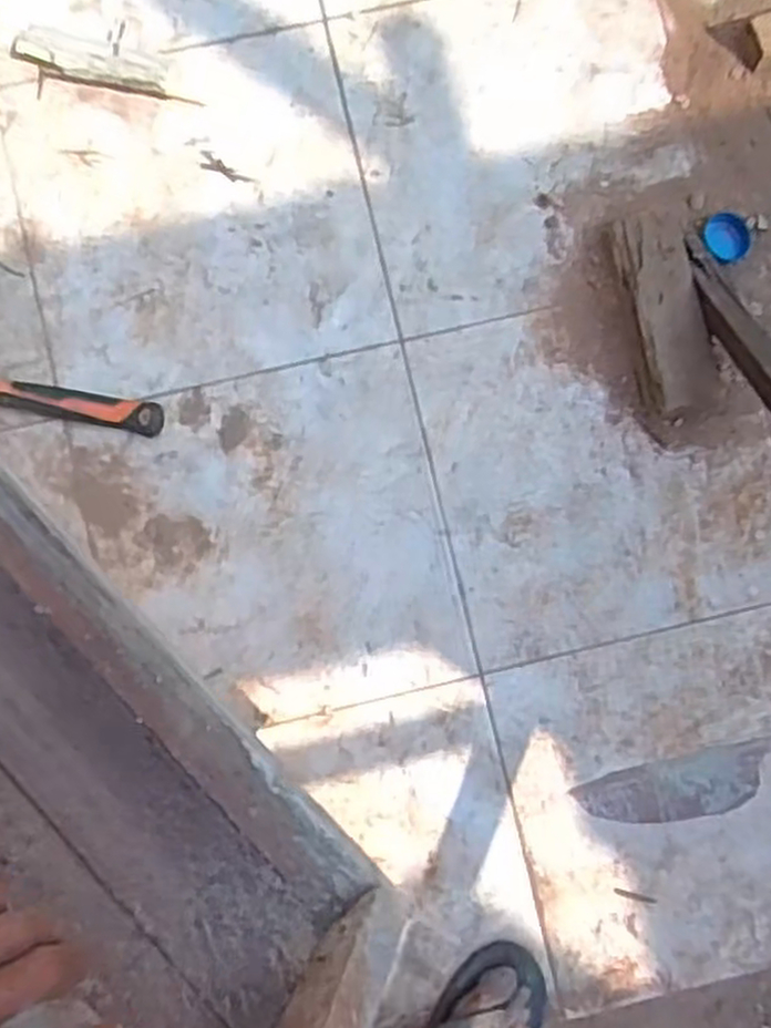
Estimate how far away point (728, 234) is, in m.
0.964
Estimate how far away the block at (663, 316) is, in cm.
95.5
